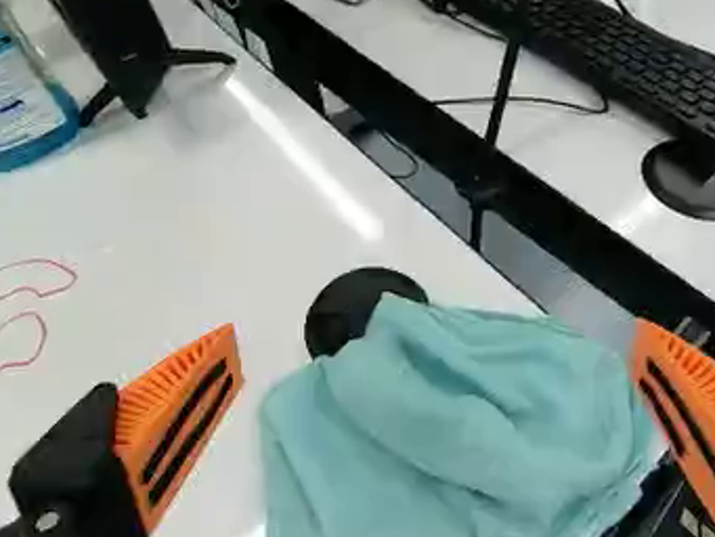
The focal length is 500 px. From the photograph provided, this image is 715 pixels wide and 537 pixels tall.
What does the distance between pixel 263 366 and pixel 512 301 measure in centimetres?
17.7

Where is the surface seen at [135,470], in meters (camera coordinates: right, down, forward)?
(-0.053, 0.048, 0.136)

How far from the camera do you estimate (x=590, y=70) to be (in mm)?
430

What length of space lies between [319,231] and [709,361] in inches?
12.10

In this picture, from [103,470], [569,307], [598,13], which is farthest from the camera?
[569,307]

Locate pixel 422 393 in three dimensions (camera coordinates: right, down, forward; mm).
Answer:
(36, 66, 273)

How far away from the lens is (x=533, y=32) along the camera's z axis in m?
0.465

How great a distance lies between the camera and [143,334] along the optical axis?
14.88 inches

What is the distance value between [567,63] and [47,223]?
486 millimetres

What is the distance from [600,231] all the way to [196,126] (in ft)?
1.233

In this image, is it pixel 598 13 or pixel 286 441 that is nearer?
pixel 286 441

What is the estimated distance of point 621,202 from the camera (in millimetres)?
377

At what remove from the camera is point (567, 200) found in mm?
387

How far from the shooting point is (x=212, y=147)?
471mm

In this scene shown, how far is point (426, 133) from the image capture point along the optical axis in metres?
0.482

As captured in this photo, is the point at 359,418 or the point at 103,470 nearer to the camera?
the point at 103,470

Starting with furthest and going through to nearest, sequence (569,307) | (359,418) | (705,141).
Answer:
(569,307)
(705,141)
(359,418)

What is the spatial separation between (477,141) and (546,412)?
0.835ft

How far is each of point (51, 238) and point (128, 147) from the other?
103mm

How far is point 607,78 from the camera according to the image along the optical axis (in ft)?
1.367

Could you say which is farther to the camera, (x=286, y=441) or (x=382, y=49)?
(x=382, y=49)

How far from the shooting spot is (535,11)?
47.8cm

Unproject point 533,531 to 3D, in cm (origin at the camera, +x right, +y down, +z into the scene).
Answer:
(8.7, 12.8, 24.6)
